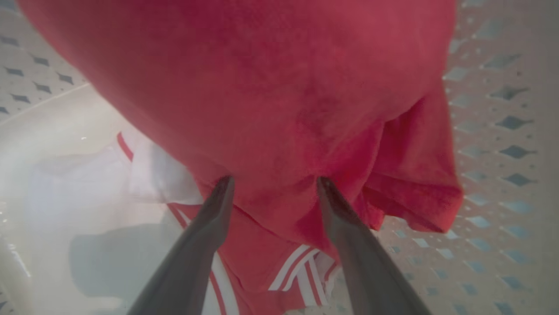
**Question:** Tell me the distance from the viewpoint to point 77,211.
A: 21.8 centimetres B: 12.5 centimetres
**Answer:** B: 12.5 centimetres

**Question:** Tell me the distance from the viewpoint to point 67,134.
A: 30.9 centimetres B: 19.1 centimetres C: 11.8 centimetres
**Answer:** C: 11.8 centimetres

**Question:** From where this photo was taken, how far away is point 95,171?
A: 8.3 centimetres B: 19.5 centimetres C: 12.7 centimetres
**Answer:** C: 12.7 centimetres

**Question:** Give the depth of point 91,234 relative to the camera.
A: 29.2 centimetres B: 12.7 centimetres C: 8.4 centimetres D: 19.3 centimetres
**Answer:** B: 12.7 centimetres

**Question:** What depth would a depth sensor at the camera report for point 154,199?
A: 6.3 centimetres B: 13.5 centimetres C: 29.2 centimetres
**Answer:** B: 13.5 centimetres

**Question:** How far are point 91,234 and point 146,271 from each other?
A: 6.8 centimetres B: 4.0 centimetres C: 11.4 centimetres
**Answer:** B: 4.0 centimetres

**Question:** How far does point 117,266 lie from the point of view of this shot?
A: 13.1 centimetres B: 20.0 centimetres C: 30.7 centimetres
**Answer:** A: 13.1 centimetres

